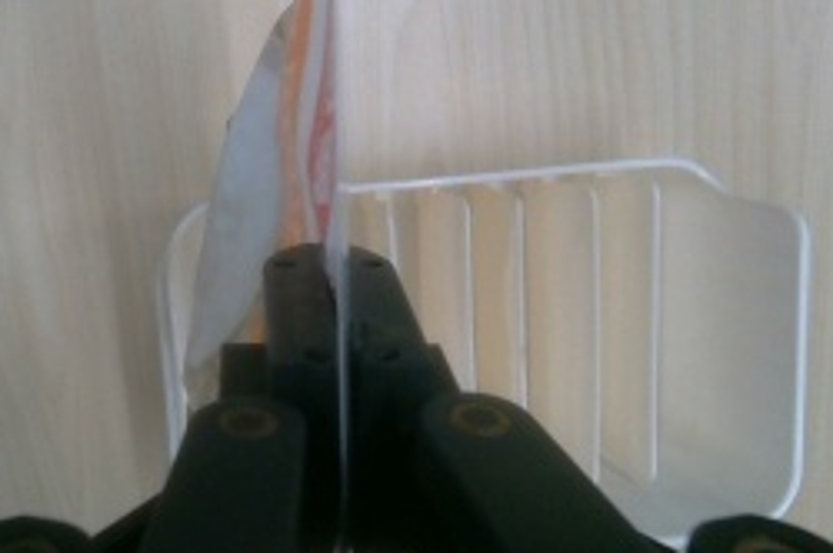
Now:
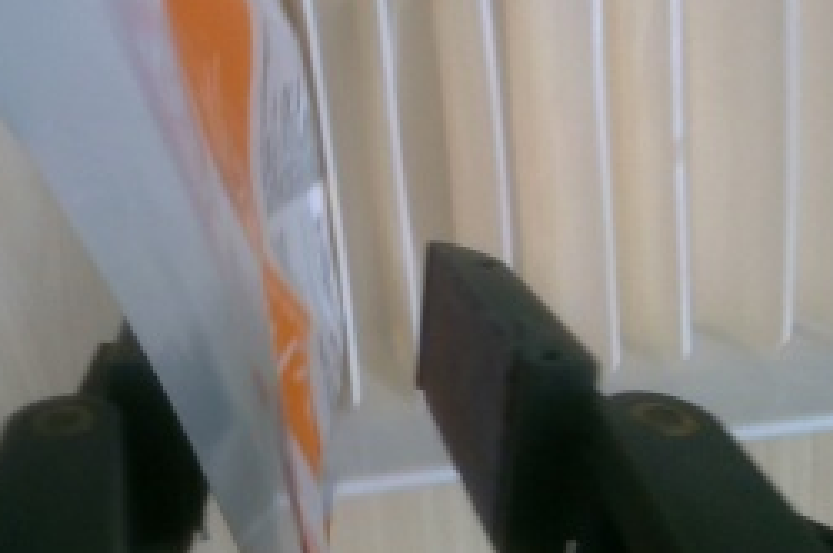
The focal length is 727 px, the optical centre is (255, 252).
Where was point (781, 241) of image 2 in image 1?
[595, 405]
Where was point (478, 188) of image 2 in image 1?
hidden
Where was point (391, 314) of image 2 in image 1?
hidden
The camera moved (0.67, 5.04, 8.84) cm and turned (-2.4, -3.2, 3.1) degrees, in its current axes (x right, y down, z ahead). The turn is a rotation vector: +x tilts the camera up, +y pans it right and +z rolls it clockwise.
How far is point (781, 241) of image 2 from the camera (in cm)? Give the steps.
Same point in image 1: (595, 405)
Lens distortion: small
Corrected for the turn = (595, 405) rotated by (2.4, 3.2, -3.1) degrees = (650, 357)
Parallax in x = 650 - 781 = -131 px
Pixels from centre = 650 - 255 = 395 px
Depth = (focal length * move right - pixels from centre * move ahead) / parallax = (727 * 0.67 - 395 * 8.84) / (-131) = (487.09 - 3491.8) / (-131) = -3004.71 / (-131) = 22.9 cm
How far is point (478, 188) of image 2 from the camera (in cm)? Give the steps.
Same point in image 1: hidden, so can't triangulate
Depth by eye ~ 25.3 cm
